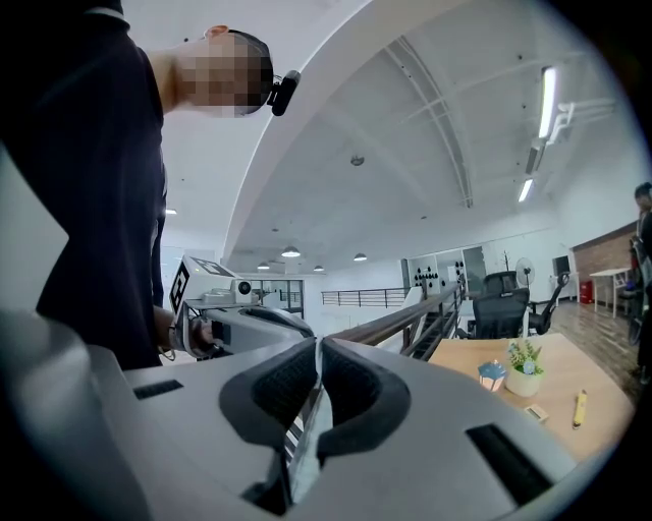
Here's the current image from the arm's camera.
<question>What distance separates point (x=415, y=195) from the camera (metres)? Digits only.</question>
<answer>3.64</answer>
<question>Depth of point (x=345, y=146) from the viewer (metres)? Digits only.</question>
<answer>2.24</answer>
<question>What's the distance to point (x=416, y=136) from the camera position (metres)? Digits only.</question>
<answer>1.91</answer>
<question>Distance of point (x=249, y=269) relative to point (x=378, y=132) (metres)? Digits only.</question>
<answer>6.83</answer>
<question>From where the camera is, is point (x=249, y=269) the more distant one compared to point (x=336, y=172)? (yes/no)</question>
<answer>yes</answer>
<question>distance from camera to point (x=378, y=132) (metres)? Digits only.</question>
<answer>1.94</answer>
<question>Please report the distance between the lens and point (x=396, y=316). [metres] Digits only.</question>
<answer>0.65</answer>
